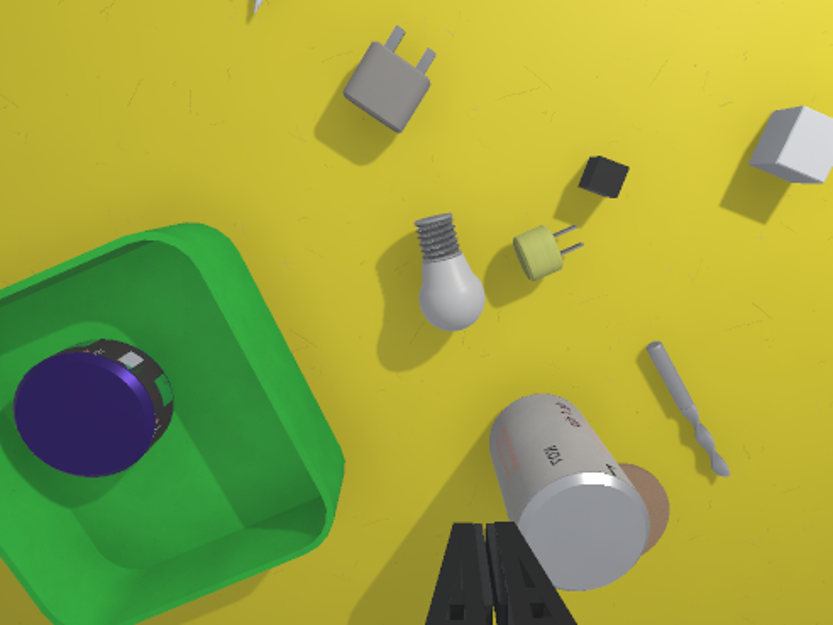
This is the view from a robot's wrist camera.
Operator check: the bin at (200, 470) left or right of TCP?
left

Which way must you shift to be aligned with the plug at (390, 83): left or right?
left

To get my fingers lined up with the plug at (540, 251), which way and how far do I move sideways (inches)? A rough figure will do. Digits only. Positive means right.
+2

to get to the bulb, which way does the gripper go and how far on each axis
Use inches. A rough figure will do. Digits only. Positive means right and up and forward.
[+0, +0, +9]

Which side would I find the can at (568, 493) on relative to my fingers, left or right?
right

